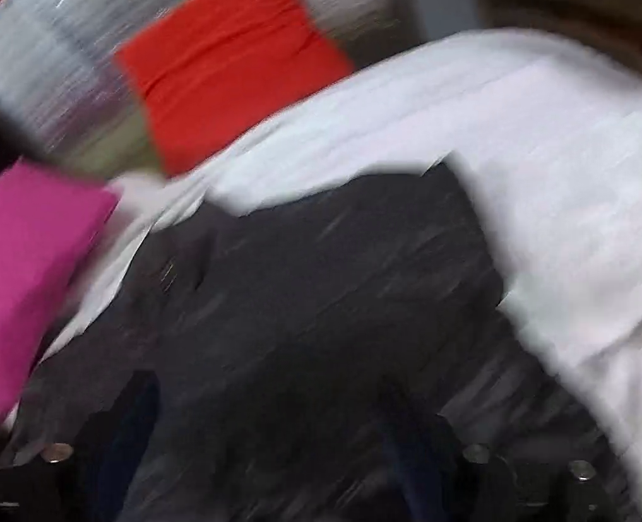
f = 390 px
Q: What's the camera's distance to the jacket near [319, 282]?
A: 25.7 centimeters.
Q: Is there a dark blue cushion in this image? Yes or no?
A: No.
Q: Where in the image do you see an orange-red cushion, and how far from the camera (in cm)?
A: [231, 55], 63.1 centimeters
